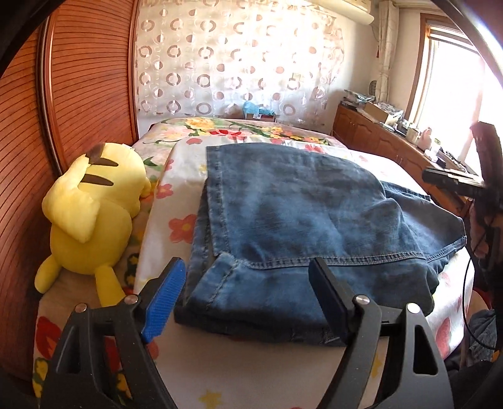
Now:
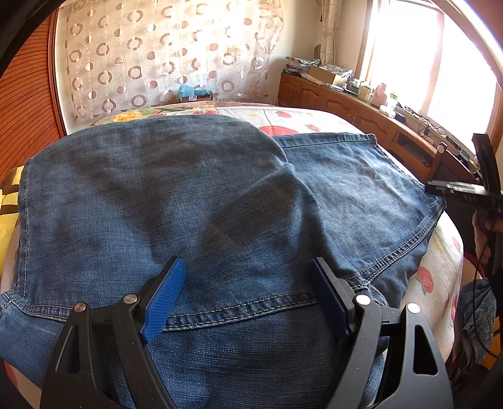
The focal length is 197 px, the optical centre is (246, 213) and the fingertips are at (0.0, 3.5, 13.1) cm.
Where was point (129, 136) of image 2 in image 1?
[308, 161]
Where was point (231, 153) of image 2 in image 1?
[364, 187]
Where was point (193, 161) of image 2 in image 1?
[348, 189]
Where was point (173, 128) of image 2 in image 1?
[333, 164]
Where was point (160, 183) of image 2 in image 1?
[332, 197]
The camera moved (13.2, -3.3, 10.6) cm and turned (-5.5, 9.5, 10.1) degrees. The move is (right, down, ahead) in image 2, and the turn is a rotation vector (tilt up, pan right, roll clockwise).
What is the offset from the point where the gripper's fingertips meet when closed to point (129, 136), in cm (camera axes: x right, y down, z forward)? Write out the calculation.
Match in image 1: (308, 161)
Lens distortion: too large to triangulate
Depth ≈ 15.3 cm
Right of the camera ≈ -11.1 cm
Down from the camera ≈ -7.3 cm
Offset = (right, down, depth) - fingertips = (-11.1, -7.3, 15.3) - (0.0, 3.5, 13.1) = (-11.1, -10.8, 2.2) cm
Would closing now pinch that exact spot? no
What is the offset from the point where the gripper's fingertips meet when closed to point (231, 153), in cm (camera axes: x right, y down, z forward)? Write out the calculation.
Match in image 1: (364, 187)
Lens distortion: too large to triangulate
Depth ≈ 16.7 cm
Right of the camera ≈ -1.3 cm
Down from the camera ≈ -5.3 cm
Offset = (right, down, depth) - fingertips = (-1.3, -5.3, 16.7) - (0.0, 3.5, 13.1) = (-1.3, -8.8, 3.6) cm
Would closing now pinch that exact spot? no
